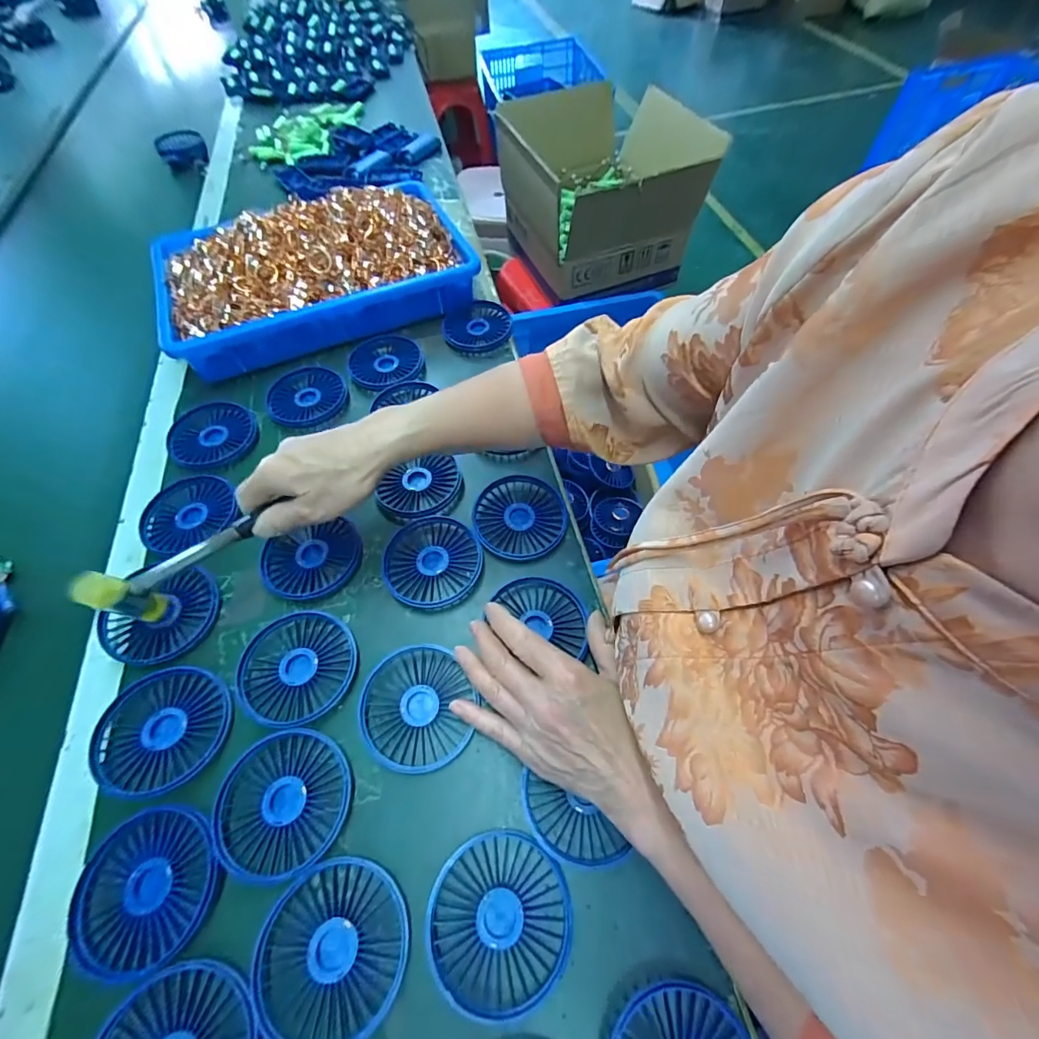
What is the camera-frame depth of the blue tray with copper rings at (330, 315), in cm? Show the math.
Edge pixels: (157, 325), (478, 255)
True size across the view ≈ 41.7 cm
Size in the image = √((478 - 157)² + (325 - 255)²) = 329 px
Focal length ≈ 450 px
Depth = focal length · true size / size in the image = 450 · 41.7 / 329 = 57.0 cm
